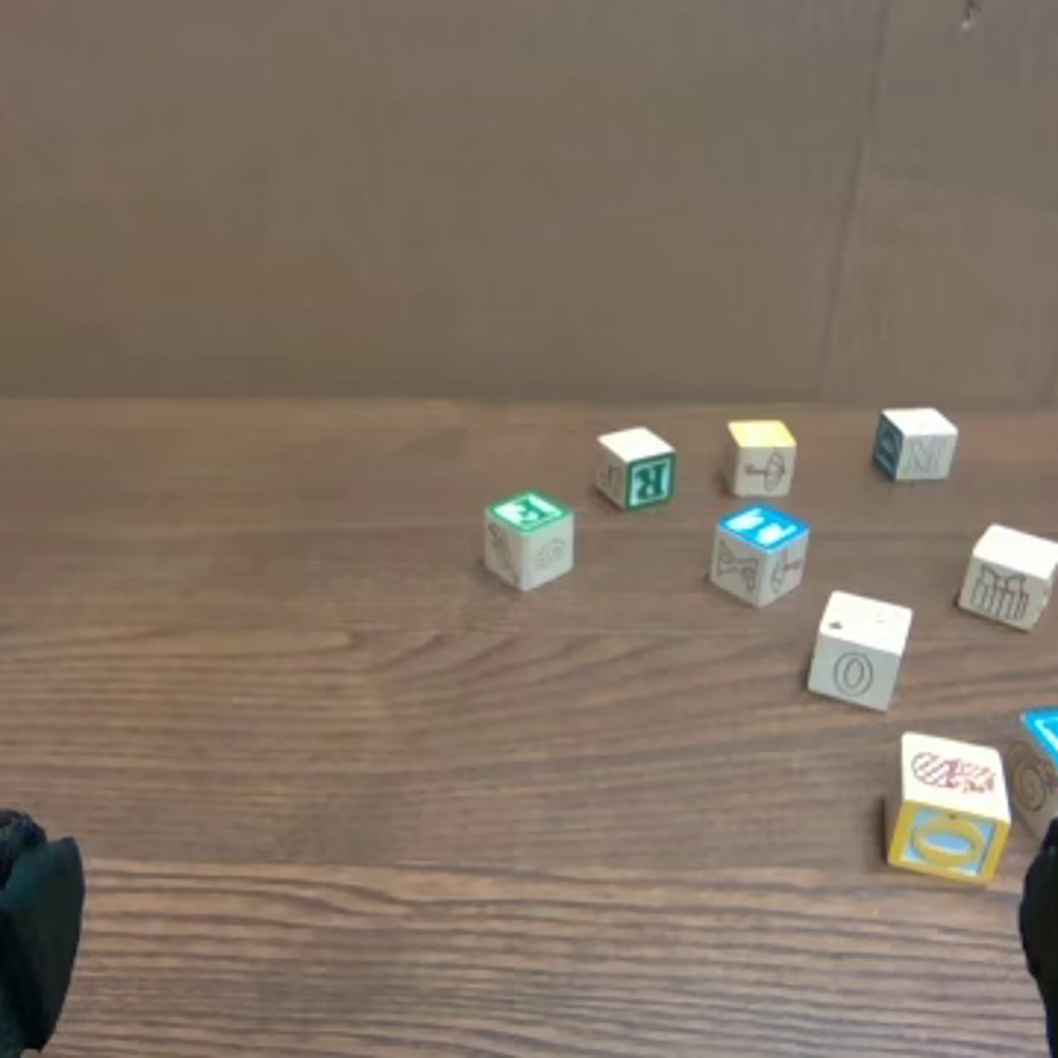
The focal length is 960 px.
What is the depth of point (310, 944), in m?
0.273
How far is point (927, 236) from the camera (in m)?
0.562
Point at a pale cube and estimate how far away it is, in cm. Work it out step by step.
Position in the image: (944, 806)
Edge pixels: (935, 874), (962, 742)
Apparent size = sqrt((962 - 935)^2 + (874 - 742)^2) = 135 px
Actual size: about 4.1 cm
Distance from the camera = focal length * actual size / apparent size = 960 * 4.1 / 135 = 29.2 cm
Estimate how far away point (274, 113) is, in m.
0.559
